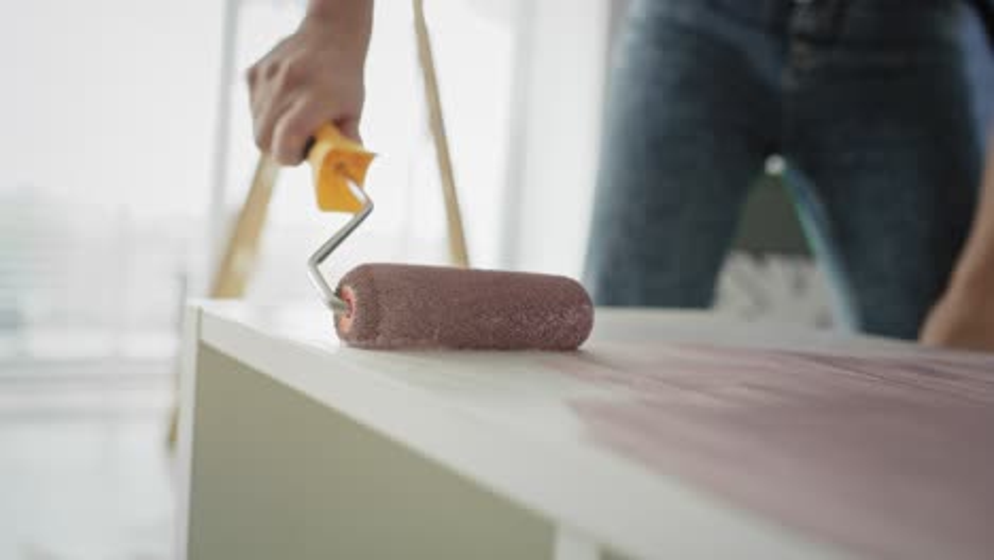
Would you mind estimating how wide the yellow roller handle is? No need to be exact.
0.03m.

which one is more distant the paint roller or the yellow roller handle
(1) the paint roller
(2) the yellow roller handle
2

